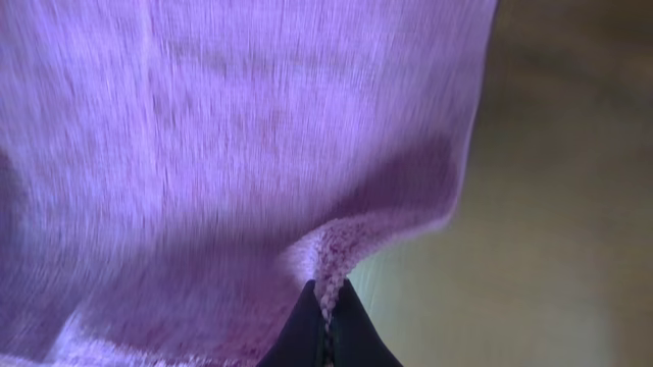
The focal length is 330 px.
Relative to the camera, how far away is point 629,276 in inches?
5.70

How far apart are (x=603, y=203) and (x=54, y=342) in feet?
0.93

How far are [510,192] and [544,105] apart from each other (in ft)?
0.13

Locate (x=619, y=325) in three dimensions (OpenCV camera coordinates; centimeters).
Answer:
(13.5, 6.6, 15.0)

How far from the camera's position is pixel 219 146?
15.5 cm

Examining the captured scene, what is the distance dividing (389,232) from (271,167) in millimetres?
63

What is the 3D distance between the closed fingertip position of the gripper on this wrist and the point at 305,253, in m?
0.06

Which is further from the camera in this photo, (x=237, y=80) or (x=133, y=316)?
(x=133, y=316)

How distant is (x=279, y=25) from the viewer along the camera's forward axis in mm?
140

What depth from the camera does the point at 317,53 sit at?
141 mm

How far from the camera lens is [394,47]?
13.7cm

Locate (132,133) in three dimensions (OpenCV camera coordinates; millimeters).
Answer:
(-93, -24, 160)

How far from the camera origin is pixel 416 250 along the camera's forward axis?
0.16m

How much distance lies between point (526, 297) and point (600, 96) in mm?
93

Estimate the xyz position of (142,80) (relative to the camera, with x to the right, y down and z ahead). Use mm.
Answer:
(-85, -48, 154)

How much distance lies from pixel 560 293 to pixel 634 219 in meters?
0.04

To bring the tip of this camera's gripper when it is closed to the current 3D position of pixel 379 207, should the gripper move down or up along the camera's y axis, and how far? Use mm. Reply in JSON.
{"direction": "up", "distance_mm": 23}

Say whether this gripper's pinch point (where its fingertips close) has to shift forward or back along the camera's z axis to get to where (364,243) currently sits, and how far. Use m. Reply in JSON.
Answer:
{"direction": "forward", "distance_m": 0.060}

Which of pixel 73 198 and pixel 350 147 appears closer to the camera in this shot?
pixel 350 147

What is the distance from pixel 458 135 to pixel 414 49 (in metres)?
0.04

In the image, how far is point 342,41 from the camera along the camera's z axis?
0.454 ft

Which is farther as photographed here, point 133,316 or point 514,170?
point 133,316

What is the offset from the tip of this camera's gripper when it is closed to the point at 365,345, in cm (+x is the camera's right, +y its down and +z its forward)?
(0.8, -0.6, -3.6)

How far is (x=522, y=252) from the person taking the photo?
5.91 inches

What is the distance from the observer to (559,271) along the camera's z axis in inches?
5.88
